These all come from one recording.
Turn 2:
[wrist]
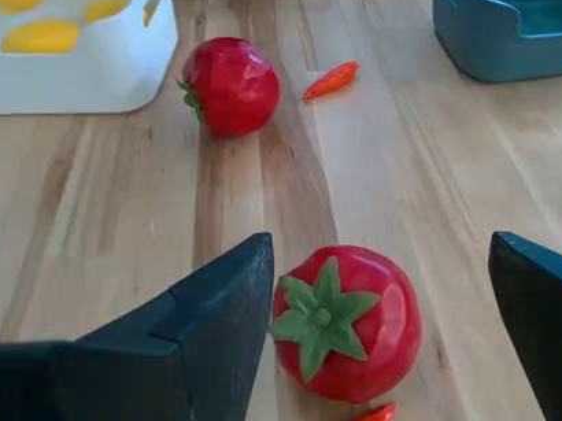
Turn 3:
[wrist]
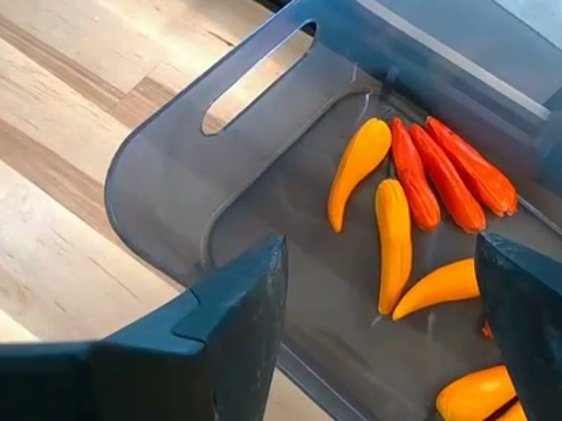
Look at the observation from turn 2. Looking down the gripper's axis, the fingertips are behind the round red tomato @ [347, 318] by 4.8 cm.
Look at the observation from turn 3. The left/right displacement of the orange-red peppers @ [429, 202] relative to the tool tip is 2.6 cm right.
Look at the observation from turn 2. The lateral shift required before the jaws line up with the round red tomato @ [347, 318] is 1.1 cm left.
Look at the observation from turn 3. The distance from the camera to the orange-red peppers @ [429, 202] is 19.8 cm.
